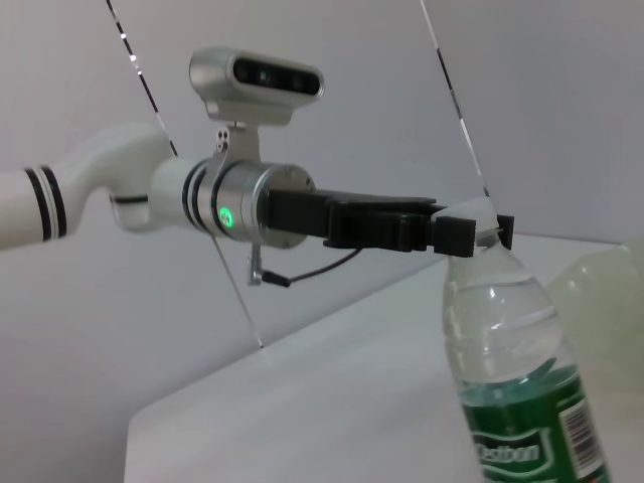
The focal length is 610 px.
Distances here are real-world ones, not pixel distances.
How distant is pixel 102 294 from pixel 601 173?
63.1 centimetres

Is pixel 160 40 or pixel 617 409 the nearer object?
pixel 617 409

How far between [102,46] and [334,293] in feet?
1.474

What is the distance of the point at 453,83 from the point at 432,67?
38 mm

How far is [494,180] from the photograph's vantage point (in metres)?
0.896

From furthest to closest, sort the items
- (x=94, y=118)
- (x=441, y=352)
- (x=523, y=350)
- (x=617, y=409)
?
1. (x=94, y=118)
2. (x=441, y=352)
3. (x=617, y=409)
4. (x=523, y=350)

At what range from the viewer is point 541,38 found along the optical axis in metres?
0.686

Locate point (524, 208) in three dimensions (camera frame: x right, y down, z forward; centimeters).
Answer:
(27.4, -4.8, 85.8)

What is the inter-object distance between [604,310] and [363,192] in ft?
1.414

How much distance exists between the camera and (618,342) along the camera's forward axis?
48.9 centimetres

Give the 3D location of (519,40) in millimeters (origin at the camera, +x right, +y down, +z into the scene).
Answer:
(224, -237, 721)

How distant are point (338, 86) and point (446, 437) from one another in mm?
537

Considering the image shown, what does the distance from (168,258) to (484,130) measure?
0.473 meters

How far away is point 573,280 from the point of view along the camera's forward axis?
20.77 inches

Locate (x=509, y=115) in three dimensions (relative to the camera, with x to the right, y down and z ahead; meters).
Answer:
(0.235, -0.166, 0.798)

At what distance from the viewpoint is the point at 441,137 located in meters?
0.904

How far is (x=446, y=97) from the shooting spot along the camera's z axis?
0.898m

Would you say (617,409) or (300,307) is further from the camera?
(300,307)

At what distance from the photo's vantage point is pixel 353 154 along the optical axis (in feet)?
2.861

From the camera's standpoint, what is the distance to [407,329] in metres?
0.718

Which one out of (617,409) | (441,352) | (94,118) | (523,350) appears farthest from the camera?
(94,118)

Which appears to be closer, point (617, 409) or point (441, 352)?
point (617, 409)

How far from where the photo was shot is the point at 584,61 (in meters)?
0.643
